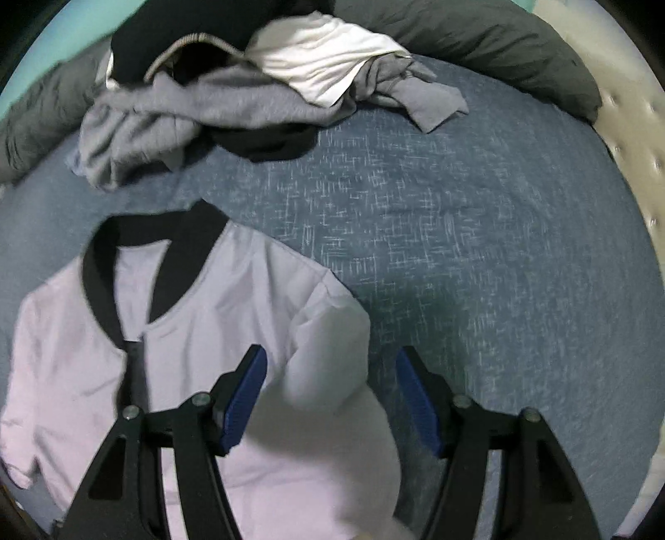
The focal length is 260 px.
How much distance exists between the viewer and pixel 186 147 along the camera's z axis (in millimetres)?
243

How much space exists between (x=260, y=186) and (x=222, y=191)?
4.1cm

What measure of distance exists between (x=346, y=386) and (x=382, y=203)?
0.551ft

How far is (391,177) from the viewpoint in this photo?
0.785 feet

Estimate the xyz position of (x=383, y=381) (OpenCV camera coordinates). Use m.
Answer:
(0.041, 0.076, 0.186)

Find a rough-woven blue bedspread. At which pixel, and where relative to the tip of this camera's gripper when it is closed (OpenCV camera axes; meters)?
[478,249], offset (0.145, -0.071, 0.091)

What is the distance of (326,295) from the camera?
0.181m

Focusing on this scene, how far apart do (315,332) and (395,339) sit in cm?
7.6

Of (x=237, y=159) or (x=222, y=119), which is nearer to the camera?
(x=222, y=119)

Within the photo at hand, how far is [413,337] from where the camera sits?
0.196 metres

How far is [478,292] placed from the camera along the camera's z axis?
0.683 ft

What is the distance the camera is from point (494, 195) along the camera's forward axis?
0.239m

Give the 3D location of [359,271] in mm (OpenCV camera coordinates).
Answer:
(24, -11, 211)

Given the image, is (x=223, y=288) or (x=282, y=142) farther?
(x=282, y=142)

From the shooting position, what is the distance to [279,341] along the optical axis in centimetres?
16.6

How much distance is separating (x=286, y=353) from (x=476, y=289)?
177 mm

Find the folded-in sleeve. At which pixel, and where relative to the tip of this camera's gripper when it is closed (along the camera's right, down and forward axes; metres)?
(333,357), offset (0.000, 0.008, 0.020)

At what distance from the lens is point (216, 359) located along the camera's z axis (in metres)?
0.170

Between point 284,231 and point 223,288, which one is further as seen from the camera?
point 284,231
